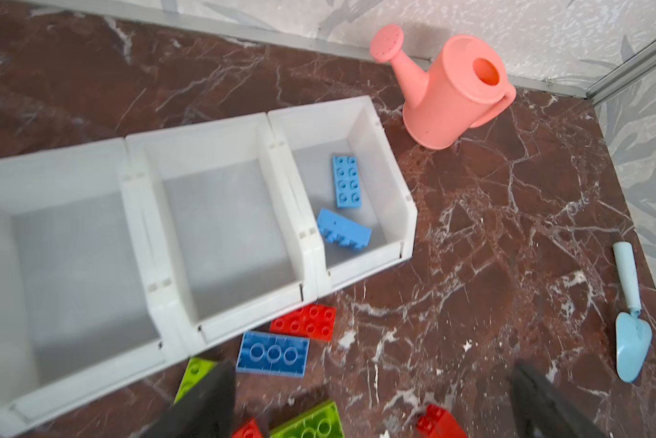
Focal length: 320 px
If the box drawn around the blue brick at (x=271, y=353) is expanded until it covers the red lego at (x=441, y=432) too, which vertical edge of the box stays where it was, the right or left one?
left

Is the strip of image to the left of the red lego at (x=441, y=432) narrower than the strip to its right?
no

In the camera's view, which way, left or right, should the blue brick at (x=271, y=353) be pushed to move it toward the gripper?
right

